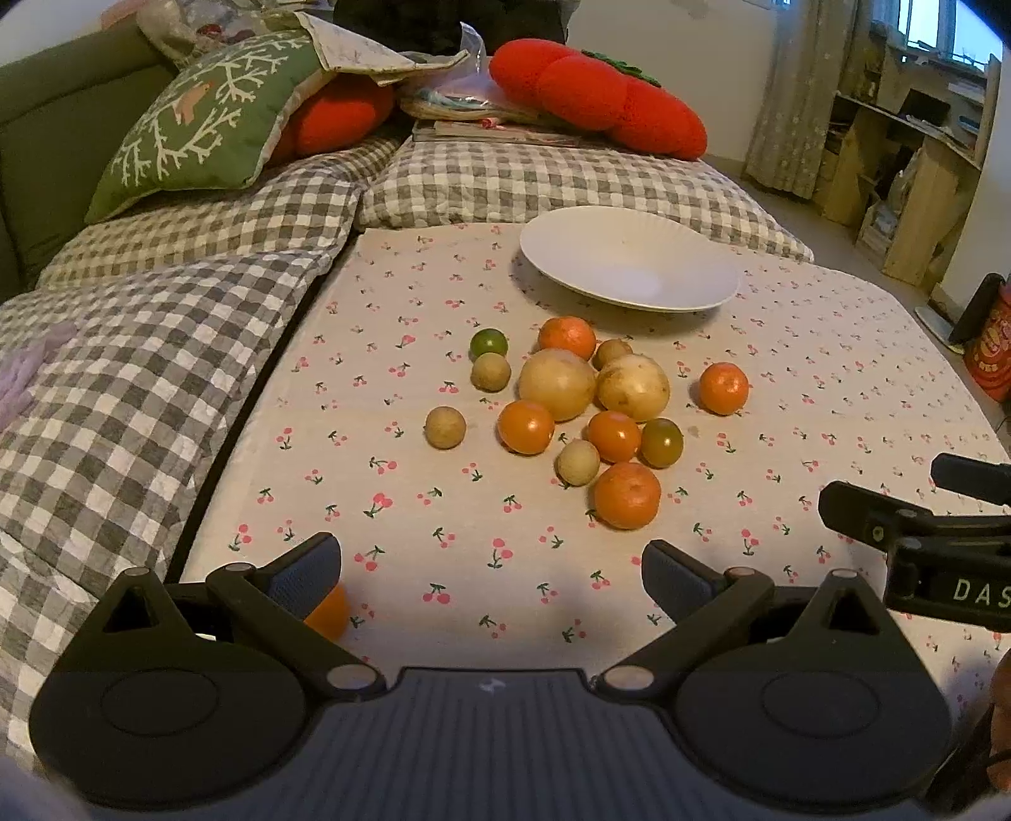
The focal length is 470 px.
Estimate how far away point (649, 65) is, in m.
1.67
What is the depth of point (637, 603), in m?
0.23
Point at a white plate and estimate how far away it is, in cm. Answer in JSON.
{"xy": [630, 257], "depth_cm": 45.9}
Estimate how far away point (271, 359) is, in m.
0.36
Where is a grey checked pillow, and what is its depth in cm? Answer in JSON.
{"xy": [440, 180], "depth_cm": 49.2}
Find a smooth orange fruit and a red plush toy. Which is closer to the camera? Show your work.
Smooth orange fruit: pixel (626, 494), depth ≈ 25.0 cm
Red plush toy: pixel (545, 75), depth ≈ 50.9 cm
Depths: 25.0 < 50.9
Closer to the camera: smooth orange fruit
